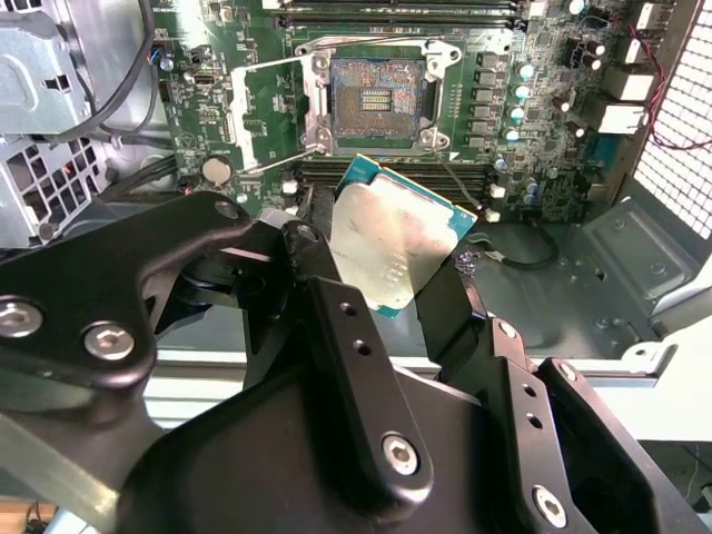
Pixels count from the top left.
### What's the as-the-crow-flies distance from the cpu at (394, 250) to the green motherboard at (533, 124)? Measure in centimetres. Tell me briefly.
The distance is about 20.8 centimetres.

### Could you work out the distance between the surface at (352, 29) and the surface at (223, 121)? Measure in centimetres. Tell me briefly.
About 10.6 centimetres apart.

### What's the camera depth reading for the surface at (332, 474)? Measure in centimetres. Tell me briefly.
I'd say 6.4 centimetres.

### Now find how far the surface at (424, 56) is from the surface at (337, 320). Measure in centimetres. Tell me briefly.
approx 23.8 centimetres

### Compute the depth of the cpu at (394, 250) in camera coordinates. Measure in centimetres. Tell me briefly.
I'd say 14.3 centimetres.

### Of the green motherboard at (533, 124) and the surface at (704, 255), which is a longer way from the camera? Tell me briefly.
It's the green motherboard at (533, 124).

